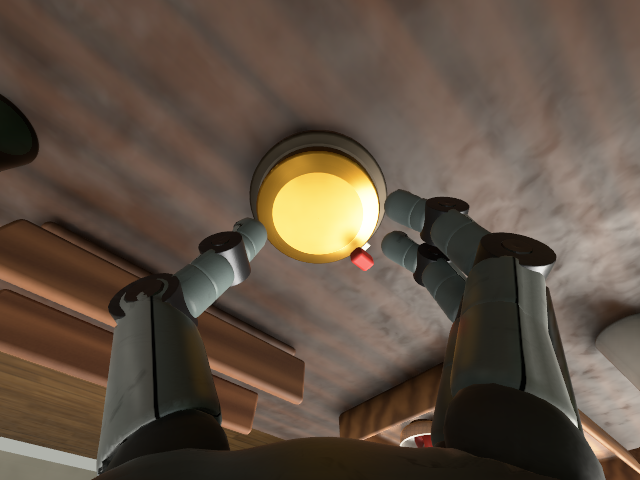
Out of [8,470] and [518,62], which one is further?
[8,470]

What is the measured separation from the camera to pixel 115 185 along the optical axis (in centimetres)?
21.7

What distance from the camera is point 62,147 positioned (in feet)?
0.658

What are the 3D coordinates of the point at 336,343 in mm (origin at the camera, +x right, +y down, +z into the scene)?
(23, 141, 333)

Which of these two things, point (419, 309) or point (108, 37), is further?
point (419, 309)

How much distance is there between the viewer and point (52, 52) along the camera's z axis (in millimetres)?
167

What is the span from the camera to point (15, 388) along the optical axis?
192.4 centimetres

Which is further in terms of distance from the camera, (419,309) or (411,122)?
(419,309)

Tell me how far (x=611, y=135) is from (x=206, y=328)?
38.5 cm

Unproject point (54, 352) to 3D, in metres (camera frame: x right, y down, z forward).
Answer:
(-0.252, 0.107, 0.231)

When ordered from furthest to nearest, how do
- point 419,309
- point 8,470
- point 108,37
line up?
point 8,470 > point 419,309 > point 108,37

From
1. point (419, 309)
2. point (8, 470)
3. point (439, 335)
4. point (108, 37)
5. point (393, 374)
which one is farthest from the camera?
point (8, 470)

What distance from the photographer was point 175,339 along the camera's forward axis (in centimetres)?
6.3

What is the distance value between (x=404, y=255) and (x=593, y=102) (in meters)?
0.205

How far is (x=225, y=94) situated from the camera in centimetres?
18.0

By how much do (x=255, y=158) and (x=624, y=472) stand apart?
90.2 centimetres

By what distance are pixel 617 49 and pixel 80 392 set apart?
308.0 centimetres

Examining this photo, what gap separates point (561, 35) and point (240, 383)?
1.692 ft

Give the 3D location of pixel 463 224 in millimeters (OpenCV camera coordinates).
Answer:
(50, -5, 84)

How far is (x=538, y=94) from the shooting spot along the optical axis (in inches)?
7.01

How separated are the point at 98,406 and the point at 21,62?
2.960m

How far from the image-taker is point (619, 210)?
0.226 metres

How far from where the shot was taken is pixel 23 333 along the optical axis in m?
0.226
